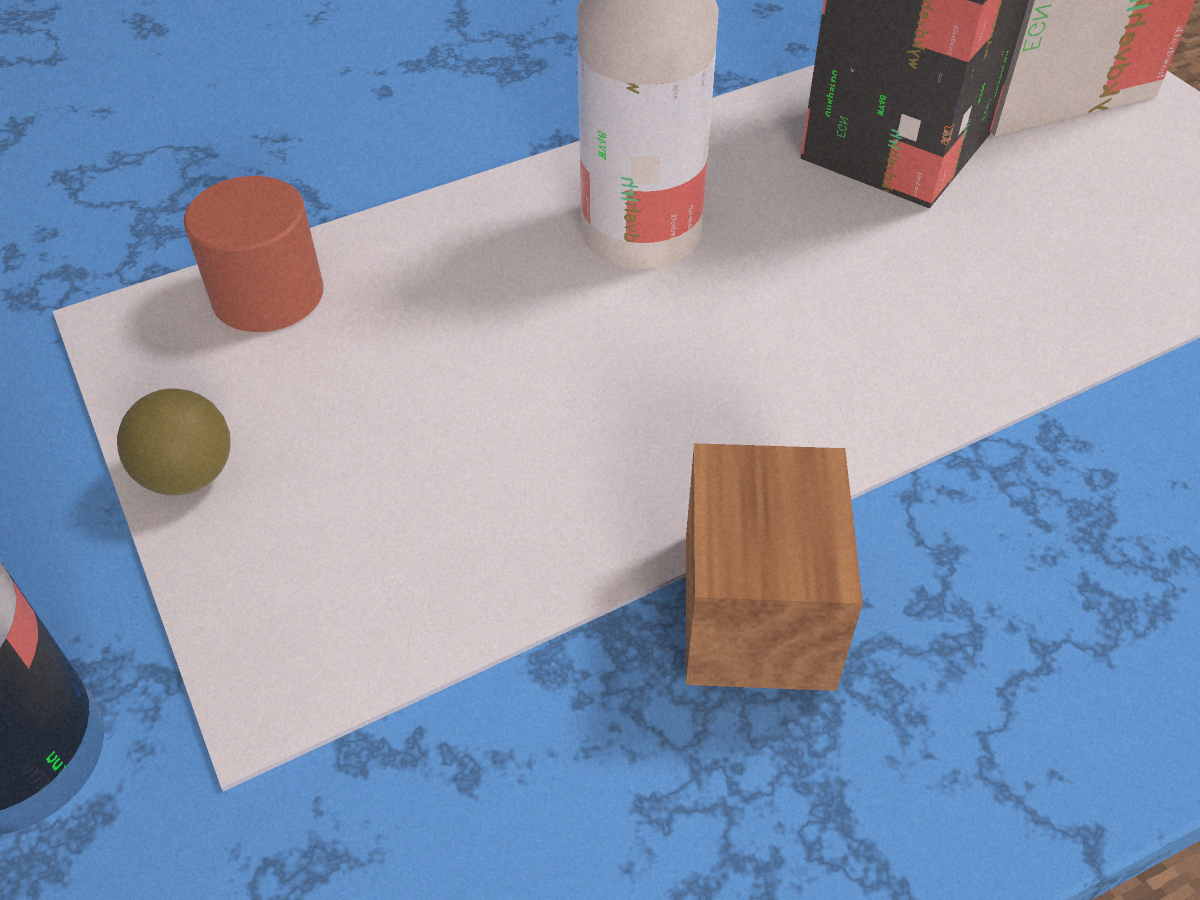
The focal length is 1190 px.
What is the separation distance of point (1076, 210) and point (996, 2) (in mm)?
114

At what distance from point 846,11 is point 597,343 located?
18.3 cm

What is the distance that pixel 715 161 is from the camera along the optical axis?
0.58 m

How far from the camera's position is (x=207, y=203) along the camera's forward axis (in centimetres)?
49.0

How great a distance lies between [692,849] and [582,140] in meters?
0.29

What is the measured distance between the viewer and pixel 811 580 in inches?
14.19

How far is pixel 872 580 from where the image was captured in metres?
0.43

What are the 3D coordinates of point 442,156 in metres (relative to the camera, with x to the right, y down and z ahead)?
(-0.079, -0.147, 0.592)

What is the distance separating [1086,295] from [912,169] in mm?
97

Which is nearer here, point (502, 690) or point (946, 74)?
point (502, 690)

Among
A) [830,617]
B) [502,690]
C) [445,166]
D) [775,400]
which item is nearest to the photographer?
[830,617]

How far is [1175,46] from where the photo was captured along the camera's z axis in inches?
23.41

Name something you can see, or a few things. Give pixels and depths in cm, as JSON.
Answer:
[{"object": "block", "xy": [770, 567], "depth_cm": 36.4}]

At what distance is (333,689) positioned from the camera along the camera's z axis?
0.40m

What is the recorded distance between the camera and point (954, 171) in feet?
1.86

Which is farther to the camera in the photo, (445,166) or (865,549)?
(445,166)

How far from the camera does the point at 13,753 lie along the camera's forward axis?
0.34 m

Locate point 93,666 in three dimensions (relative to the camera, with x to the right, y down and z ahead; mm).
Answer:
(-173, 74, 406)
